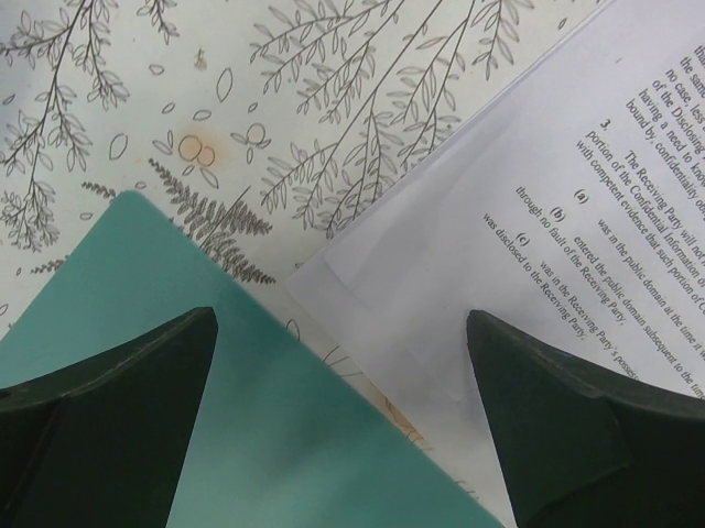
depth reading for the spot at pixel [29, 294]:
7 inches
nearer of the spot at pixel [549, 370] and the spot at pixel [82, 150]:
the spot at pixel [549, 370]
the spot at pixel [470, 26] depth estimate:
5 inches
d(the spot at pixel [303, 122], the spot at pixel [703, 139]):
5 inches
